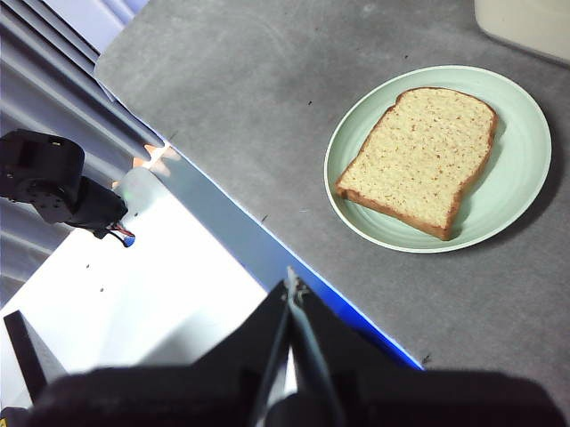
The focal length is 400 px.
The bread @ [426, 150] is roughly 11.0 cm across.
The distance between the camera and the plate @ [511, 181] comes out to 35.0 cm.
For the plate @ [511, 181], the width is 19.7 cm.
